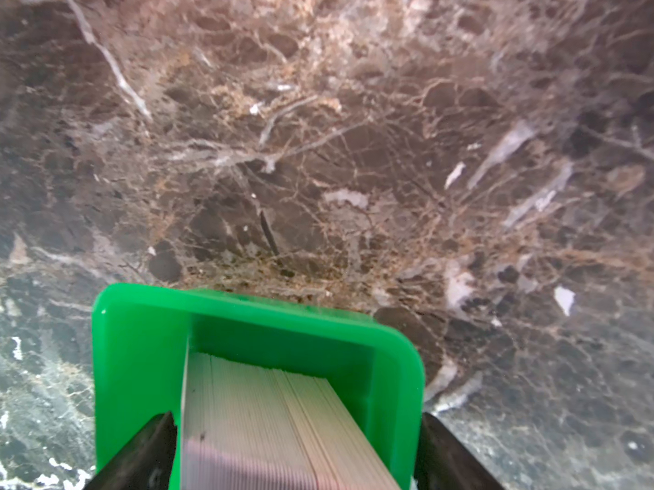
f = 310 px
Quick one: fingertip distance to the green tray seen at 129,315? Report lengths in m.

0.060 meters

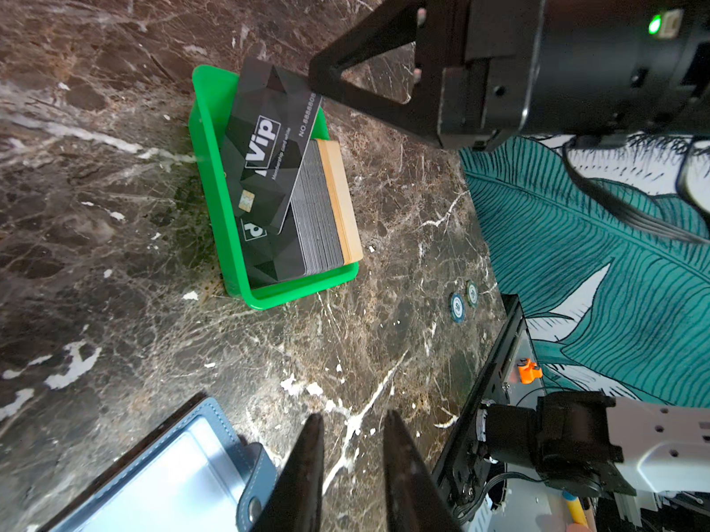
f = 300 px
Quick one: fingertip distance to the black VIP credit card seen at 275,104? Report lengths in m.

0.156 meters

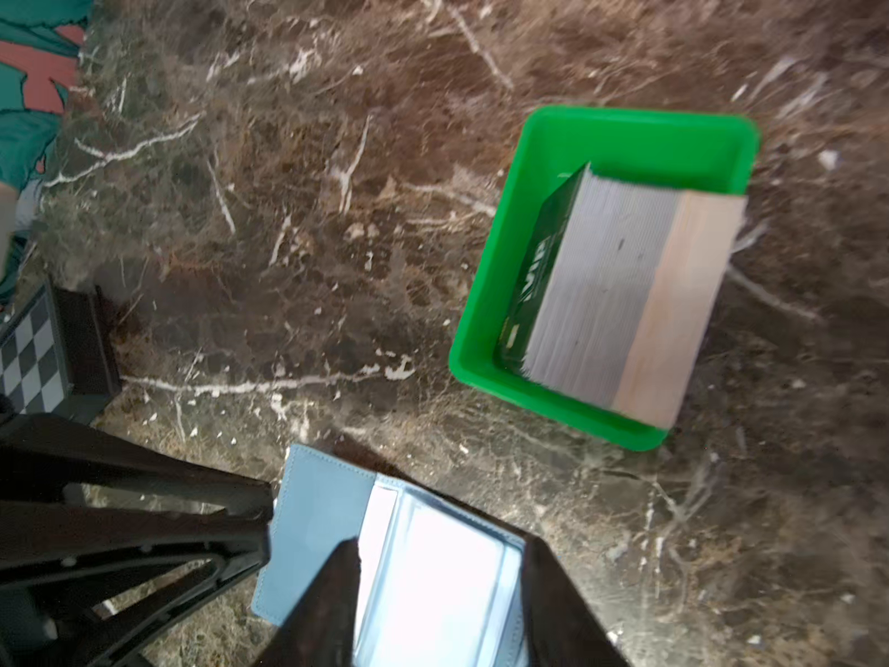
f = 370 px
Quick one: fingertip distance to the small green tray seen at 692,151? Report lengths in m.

0.185 meters

